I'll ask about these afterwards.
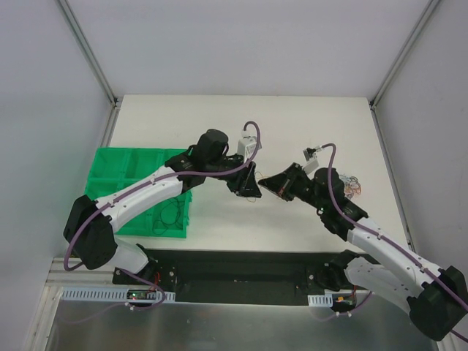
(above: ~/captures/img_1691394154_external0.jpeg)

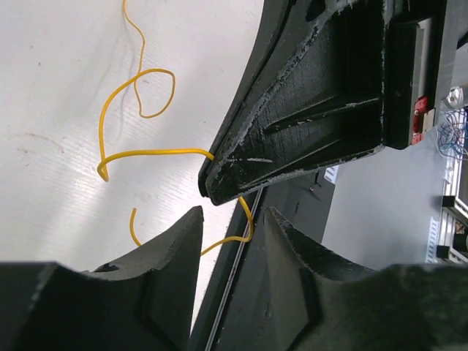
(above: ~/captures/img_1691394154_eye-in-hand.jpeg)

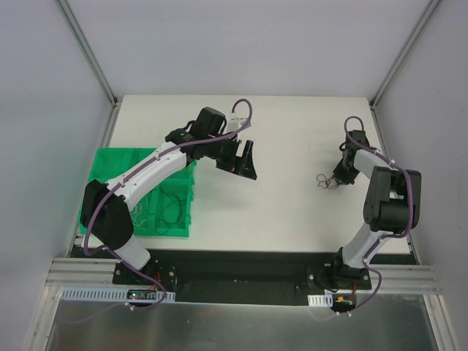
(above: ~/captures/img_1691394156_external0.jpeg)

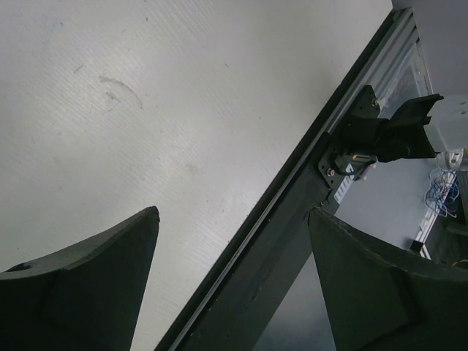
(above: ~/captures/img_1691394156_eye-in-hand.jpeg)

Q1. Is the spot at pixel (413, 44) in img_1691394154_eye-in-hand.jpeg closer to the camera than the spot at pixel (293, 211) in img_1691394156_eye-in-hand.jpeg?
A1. yes

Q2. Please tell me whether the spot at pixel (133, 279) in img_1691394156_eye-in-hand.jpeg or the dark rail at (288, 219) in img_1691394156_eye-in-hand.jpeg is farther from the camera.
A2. the dark rail at (288, 219) in img_1691394156_eye-in-hand.jpeg

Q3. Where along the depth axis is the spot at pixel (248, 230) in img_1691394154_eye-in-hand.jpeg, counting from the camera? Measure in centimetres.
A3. 38.7cm

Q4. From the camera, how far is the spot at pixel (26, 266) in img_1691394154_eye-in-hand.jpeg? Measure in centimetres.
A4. 3.4cm

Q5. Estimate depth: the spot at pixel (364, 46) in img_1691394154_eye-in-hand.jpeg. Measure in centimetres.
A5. 11.2cm

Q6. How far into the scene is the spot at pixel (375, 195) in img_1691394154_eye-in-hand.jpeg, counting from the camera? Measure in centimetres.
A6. 54.7cm

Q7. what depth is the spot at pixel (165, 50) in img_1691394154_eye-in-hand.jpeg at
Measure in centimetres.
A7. 34.3cm

